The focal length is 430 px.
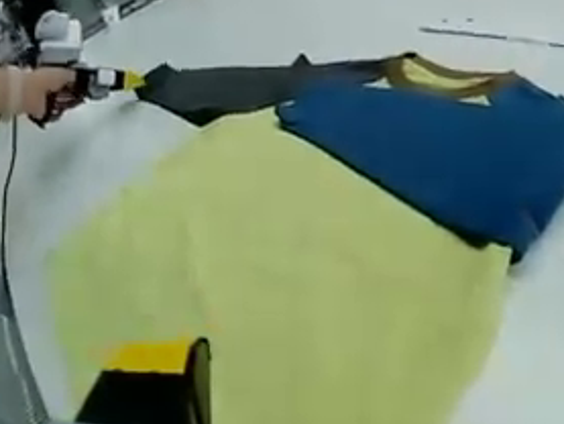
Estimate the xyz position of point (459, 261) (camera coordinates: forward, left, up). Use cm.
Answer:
(22.0, -9.5, -2.9)

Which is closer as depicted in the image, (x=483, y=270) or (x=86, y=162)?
(x=483, y=270)

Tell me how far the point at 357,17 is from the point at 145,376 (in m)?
0.629

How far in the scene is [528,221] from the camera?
207 mm

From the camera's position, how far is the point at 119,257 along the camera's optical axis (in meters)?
0.339

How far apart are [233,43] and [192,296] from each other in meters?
0.529

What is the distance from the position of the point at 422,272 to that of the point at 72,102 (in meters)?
0.567

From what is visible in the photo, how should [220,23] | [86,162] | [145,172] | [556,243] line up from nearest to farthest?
1. [556,243]
2. [145,172]
3. [86,162]
4. [220,23]

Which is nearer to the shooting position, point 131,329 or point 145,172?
point 131,329

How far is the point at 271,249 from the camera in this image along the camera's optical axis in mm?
284

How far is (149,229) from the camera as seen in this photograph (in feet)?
1.159

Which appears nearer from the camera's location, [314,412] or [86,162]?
[314,412]

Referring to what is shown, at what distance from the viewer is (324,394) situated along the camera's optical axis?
195 mm

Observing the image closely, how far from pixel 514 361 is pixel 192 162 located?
0.328 meters

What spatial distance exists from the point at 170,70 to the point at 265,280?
1.719ft

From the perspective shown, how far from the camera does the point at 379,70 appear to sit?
1.395 feet

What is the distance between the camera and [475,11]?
497 mm

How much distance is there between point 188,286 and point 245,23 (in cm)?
63.2

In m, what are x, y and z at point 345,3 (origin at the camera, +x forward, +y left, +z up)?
(0.692, -0.096, 0.367)

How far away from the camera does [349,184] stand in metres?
0.305

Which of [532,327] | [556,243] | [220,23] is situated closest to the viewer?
[532,327]

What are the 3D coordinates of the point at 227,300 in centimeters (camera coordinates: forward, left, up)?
(26.5, 3.6, -5.5)

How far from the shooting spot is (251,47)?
2.082 ft
